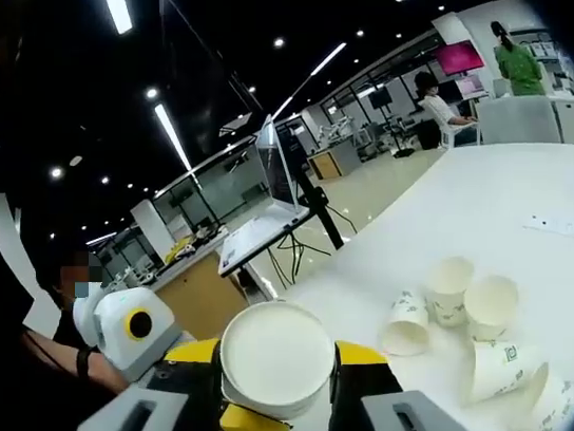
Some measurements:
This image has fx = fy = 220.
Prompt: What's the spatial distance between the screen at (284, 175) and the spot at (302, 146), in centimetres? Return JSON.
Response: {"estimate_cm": 482.2}

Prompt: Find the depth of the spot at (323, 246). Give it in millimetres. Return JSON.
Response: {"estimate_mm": 2232}

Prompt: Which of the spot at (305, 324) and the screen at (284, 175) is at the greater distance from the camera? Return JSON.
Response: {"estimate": "screen at (284, 175)"}

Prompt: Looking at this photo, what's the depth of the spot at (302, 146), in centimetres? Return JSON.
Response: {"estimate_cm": 508.4}

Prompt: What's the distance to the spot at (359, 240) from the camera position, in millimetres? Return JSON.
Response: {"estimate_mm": 599}

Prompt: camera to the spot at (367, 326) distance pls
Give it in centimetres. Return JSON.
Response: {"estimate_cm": 31.8}

